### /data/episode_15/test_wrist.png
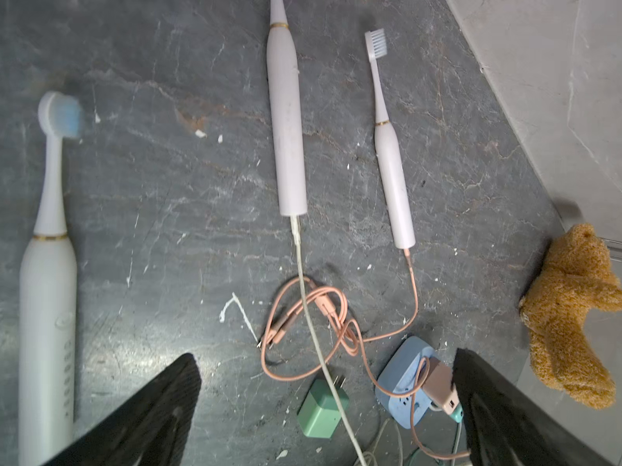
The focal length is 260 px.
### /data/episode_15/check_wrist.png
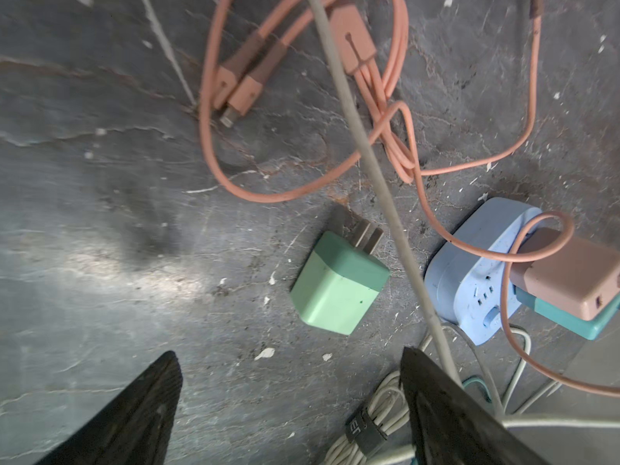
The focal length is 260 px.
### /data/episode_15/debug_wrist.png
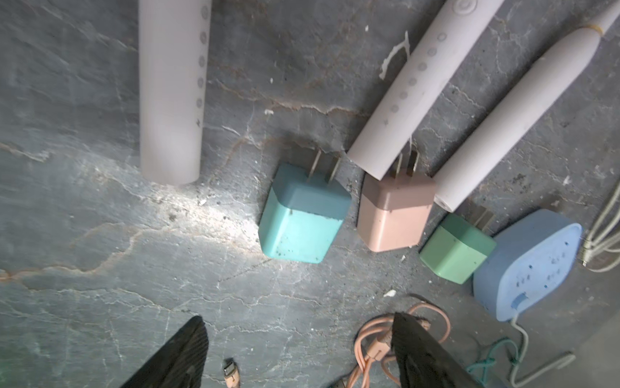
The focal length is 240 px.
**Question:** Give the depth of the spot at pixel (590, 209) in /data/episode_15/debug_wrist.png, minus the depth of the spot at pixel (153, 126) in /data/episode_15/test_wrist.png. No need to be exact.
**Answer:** 11 cm

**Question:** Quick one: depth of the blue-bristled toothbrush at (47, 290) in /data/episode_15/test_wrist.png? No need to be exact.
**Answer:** ~16 cm

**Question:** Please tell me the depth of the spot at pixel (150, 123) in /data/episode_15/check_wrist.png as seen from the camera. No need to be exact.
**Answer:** ~10 cm

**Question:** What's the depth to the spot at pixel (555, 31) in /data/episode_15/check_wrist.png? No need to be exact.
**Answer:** ~18 cm

